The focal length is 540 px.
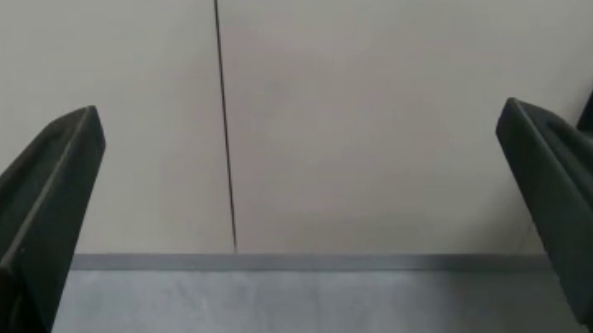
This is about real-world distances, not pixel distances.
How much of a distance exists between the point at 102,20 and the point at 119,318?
1.593ft

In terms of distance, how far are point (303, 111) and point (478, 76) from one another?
176 millimetres

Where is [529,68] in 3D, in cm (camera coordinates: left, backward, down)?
(-22.6, -53.2, -9.7)

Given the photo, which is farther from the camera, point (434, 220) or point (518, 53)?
point (434, 220)

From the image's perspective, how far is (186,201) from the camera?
0.66 m

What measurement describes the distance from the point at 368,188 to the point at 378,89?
147 mm

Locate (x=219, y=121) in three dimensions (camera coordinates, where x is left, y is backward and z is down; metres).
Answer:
(0.082, -0.565, -0.049)

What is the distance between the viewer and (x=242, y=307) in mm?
812

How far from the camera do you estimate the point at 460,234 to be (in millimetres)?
713

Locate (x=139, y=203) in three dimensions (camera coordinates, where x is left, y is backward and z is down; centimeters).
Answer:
(19.5, -65.6, 4.4)

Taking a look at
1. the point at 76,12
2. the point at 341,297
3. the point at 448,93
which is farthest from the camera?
the point at 341,297

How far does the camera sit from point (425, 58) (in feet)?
1.70

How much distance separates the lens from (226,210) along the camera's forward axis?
0.67 meters

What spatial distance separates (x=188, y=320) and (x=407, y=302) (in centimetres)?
32.9

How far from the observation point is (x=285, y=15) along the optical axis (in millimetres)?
480

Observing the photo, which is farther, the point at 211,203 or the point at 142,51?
the point at 211,203

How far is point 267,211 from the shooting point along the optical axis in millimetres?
673

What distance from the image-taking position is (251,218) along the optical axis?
2.230 feet

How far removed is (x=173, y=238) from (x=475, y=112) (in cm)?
40.1

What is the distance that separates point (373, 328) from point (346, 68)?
0.43 m

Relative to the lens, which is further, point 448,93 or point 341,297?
point 341,297

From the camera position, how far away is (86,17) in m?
0.47

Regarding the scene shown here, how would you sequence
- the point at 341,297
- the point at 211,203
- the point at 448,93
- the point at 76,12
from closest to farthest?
1. the point at 76,12
2. the point at 448,93
3. the point at 211,203
4. the point at 341,297
